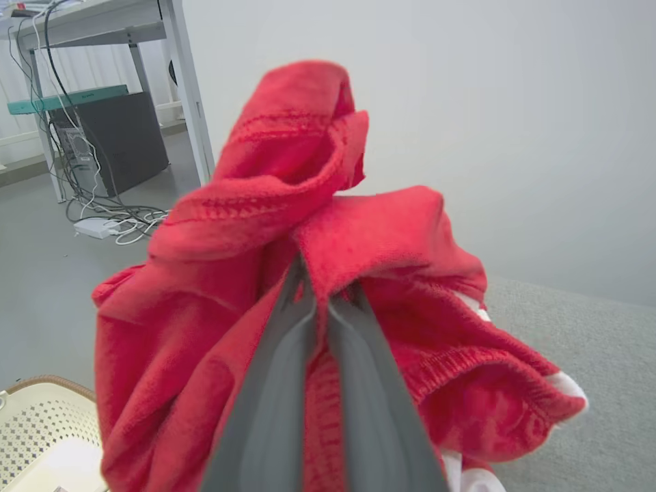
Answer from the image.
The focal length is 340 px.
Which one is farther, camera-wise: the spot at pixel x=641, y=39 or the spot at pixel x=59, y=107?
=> spot at pixel x=59, y=107
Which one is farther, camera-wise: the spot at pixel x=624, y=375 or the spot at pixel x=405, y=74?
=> spot at pixel x=405, y=74
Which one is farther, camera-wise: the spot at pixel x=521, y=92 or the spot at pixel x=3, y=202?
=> spot at pixel x=3, y=202
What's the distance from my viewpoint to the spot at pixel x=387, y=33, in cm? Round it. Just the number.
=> 52
